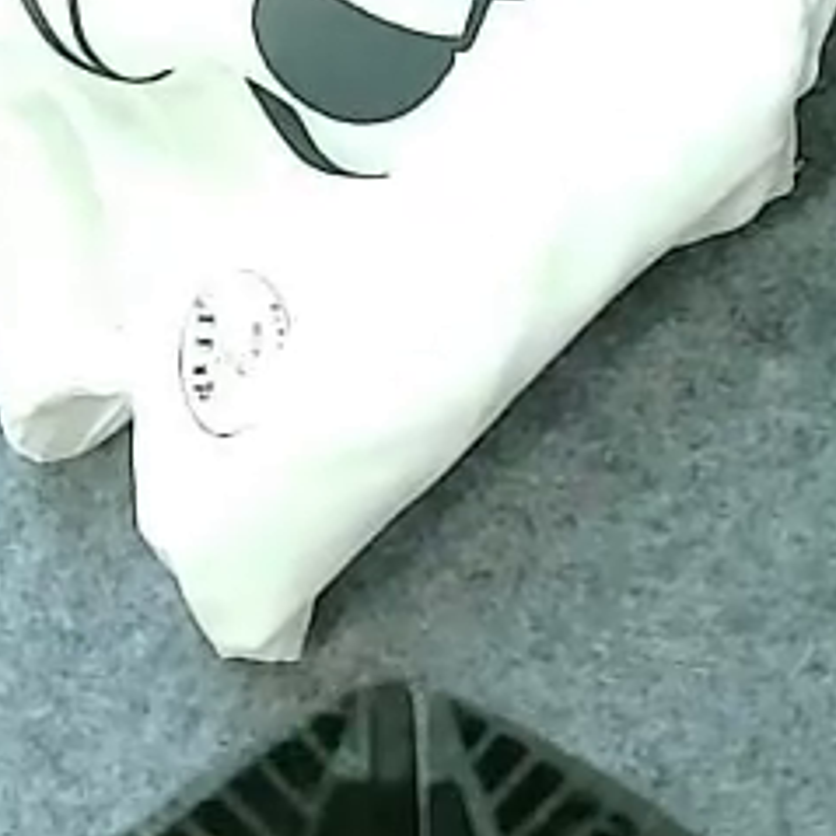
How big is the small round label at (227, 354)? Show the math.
Actual size: about 2.4 cm
Opposite edges: (200, 425), (257, 279)
Size in the image = sqrt((257 - 200)^2 + (425 - 279)^2) = 157 px
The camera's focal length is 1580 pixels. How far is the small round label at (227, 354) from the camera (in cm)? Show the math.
Depth = focal length * actual size / size in the image = 1580 * 2.4 / 157 = 24.2 cm
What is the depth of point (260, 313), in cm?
24.2
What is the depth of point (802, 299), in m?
0.247
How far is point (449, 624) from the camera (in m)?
0.253
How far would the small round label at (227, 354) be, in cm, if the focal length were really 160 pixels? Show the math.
Depth = focal length * actual size / size in the image = 160 * 2.4 / 157 = 2.4 cm
